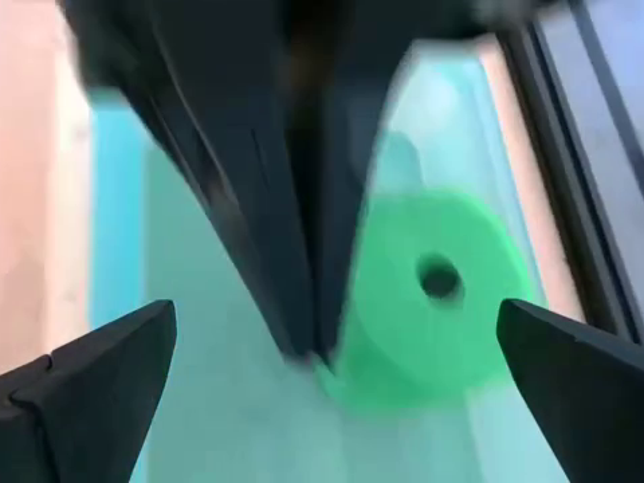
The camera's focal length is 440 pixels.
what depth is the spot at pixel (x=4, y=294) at The depth is 20.6 centimetres.
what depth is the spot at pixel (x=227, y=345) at The depth is 22.4 centimetres.
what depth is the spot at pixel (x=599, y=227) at The depth is 28.4 centimetres.
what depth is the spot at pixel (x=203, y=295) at The depth is 22.9 centimetres.
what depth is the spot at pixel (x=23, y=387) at The depth is 6.1 centimetres.
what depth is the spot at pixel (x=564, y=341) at The depth is 8.7 centimetres.
